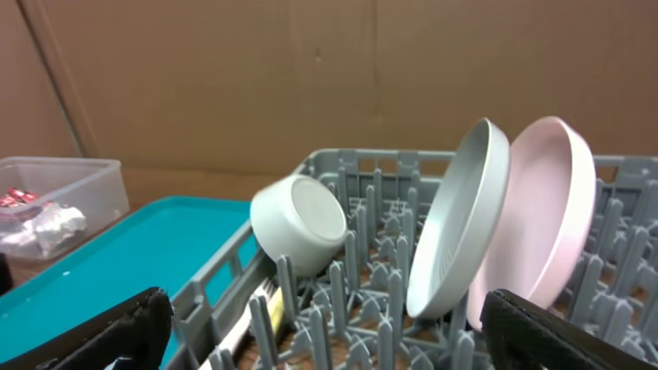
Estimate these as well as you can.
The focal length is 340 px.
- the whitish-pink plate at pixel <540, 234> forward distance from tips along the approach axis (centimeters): 15.5
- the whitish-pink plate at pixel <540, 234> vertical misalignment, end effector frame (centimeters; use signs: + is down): 7.7
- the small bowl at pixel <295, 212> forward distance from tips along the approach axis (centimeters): 22.3
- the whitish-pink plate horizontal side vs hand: right
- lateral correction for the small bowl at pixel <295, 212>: left
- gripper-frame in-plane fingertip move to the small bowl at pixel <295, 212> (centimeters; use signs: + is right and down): (-3.2, 9.6)
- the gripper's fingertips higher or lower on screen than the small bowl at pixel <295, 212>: lower
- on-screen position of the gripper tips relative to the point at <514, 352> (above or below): above
